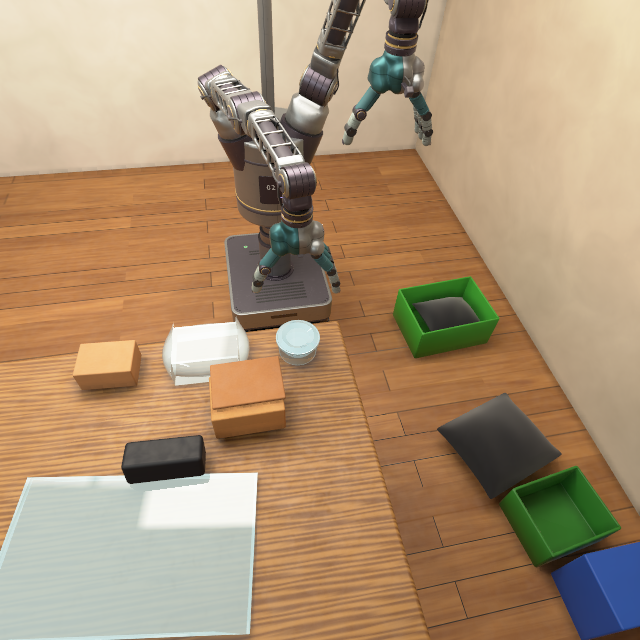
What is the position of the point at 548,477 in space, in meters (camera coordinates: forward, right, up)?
(2.015, 0.981, -0.676)

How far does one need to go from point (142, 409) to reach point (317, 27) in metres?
2.88

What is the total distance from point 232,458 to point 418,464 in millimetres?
1107

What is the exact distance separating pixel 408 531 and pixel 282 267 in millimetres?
1425

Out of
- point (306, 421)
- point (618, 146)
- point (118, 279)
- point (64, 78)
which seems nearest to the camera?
point (306, 421)

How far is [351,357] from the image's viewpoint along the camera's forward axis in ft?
8.53

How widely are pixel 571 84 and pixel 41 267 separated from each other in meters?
3.11

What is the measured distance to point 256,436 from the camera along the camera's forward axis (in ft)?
4.85

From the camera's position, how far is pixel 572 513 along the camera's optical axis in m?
2.09

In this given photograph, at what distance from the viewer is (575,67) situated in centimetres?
214.9

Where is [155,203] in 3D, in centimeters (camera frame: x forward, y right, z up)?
(341.4, -119.7, 84.8)

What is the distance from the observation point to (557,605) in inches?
73.34

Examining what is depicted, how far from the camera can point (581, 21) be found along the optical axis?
6.829ft

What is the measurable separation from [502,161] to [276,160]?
211.3 cm

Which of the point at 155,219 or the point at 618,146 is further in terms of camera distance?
the point at 155,219

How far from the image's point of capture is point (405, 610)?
3.901ft

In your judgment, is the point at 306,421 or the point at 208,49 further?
the point at 208,49

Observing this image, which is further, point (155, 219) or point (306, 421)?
point (155, 219)

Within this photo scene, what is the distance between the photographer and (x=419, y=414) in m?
2.39

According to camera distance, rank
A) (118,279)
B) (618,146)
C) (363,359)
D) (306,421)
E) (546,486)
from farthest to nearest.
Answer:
1. (118,279)
2. (363,359)
3. (546,486)
4. (618,146)
5. (306,421)

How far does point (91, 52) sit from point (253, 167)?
1.95 meters

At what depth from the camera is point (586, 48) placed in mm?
2072

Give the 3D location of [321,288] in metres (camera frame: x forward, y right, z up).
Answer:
(2.547, 0.008, 0.171)
